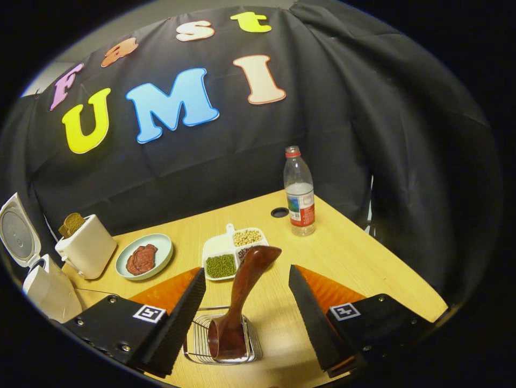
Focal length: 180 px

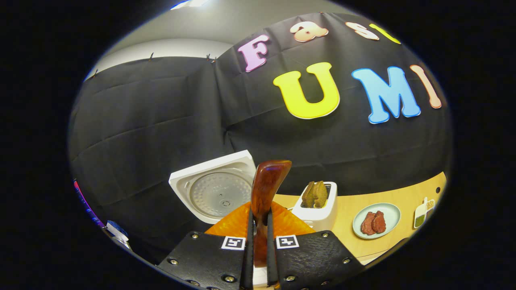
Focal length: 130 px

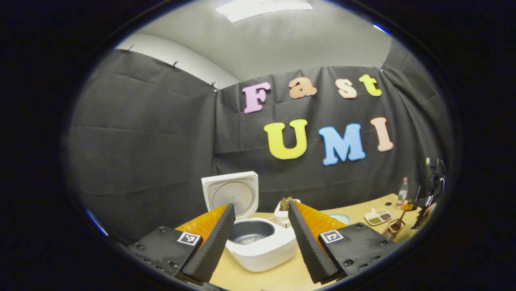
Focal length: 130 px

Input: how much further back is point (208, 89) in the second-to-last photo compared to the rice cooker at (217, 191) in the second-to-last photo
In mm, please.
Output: 670 millimetres.
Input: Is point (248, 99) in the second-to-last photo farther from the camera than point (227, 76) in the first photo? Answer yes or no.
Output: Yes.
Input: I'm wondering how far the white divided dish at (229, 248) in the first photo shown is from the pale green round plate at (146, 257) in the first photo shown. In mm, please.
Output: 243 millimetres.
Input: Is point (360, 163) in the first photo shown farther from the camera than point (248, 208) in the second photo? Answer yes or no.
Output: Yes.
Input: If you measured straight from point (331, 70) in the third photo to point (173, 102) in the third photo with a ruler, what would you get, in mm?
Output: 1525 millimetres.
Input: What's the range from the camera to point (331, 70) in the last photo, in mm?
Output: 915 millimetres.
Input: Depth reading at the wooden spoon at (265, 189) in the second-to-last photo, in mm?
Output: 95 millimetres.
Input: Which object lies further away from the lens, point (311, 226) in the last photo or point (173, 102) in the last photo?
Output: Point (173, 102) in the last photo.
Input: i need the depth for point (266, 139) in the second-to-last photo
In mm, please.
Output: 800 millimetres.
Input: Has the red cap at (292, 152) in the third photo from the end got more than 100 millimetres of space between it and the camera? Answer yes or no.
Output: Yes.
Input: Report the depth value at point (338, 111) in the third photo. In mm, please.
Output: 876 millimetres.
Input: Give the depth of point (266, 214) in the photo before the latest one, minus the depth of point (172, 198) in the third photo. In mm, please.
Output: -646 millimetres.
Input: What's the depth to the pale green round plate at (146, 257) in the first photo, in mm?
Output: 372 millimetres.
